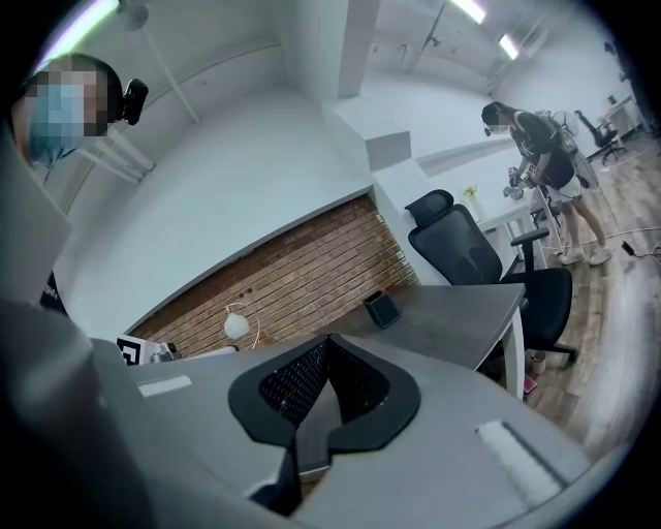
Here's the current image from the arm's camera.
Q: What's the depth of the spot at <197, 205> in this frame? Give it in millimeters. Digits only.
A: 876
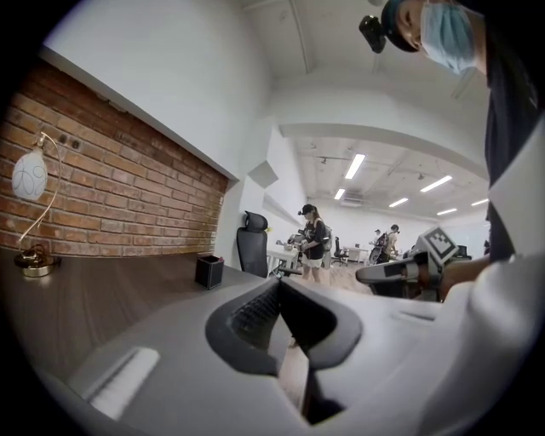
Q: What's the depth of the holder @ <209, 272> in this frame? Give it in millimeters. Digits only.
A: 451
